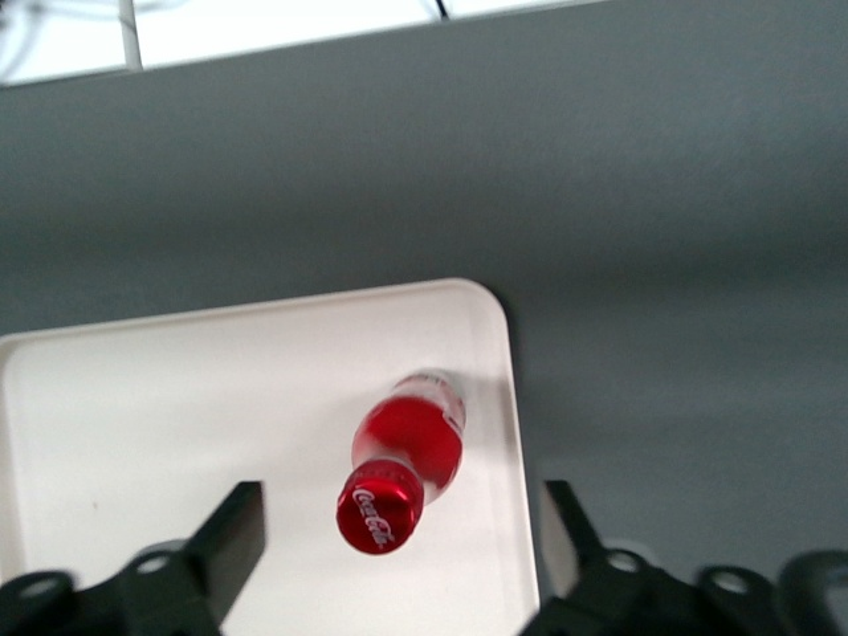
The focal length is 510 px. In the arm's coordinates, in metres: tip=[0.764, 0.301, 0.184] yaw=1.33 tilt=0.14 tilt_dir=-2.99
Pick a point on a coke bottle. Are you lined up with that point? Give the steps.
Coke bottle: at (400, 457)
Spot straight below the gripper: (422, 428)
Error right in the picture ≈ -0.007 m
Error up in the picture ≈ -0.008 m
Picture right, in the arm's axes = (cos(yaw), sin(yaw)) = (cos(1.33), sin(1.33)) = (0.238, 0.971)
Picture up, in the arm's axes = (-sin(yaw), cos(yaw)) = (-0.971, 0.238)
Move = error right × picture right + error up × picture up = -0.007 × (0.238, 0.971) + (-0.008) × (-0.971, 0.238) = (0.006, -0.009) m
Target = tip + move = (0.764, 0.301) + (0.006, -0.009) = (0.770, 0.292) m
Length of the move = √(0.006² + (-0.009)²) = 0.011 m
Lined up (within 0.02 m)? 0.011 < 0.02, so yes
